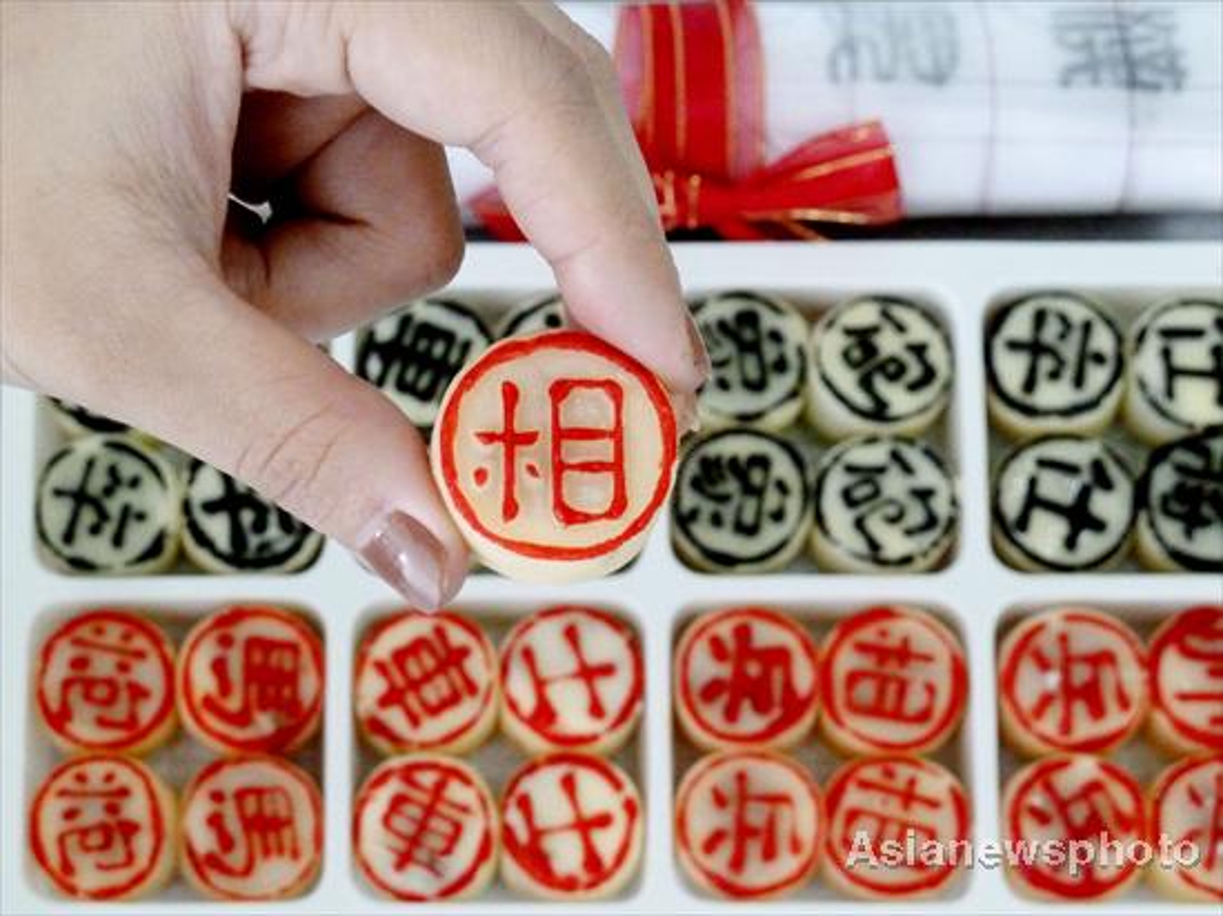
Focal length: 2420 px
The true width of the round mooncake located at (554, 456) is 1.2 in.
